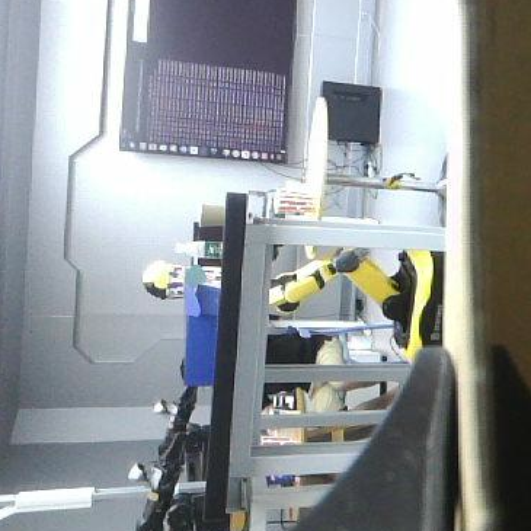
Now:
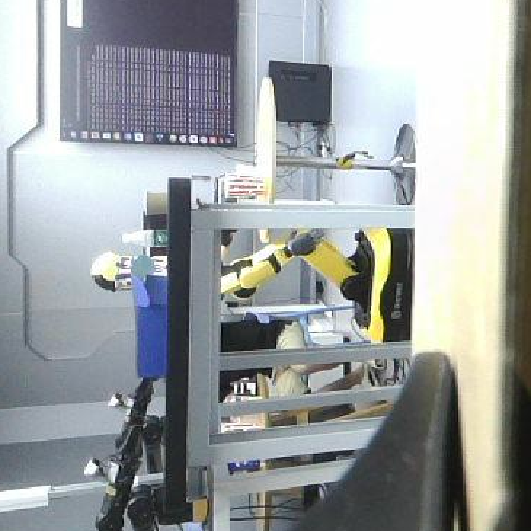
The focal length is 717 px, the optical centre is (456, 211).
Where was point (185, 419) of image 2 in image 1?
[229, 430]
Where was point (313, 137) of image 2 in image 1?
[361, 157]
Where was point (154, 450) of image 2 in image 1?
[195, 458]
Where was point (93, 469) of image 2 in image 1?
[138, 473]
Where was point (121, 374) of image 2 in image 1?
[165, 381]
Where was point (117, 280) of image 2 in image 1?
[168, 288]
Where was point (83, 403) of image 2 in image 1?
[128, 407]
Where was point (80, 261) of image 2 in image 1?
[133, 268]
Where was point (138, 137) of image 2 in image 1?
[194, 150]
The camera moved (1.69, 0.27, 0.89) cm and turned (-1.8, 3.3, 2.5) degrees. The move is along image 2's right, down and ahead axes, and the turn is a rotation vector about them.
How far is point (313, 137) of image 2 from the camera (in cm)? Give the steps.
In image 1: (361, 157)
Lens distortion: small
Without the rotation = (361, 157) rotated by (1.8, -3.3, -2.5) degrees = (315, 139)
Shift in x = 315 - 313 = 2 px, too small to triangulate
Depth ~ 658.1 cm
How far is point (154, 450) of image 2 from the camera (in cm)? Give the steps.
In image 1: (195, 458)
Lens distortion: small
Without the rotation = (195, 458) rotated by (1.8, -3.3, -2.5) degrees = (161, 450)
Shift in x = 161 - 154 = 7 px, too small to triangulate
Depth ~ 226.4 cm
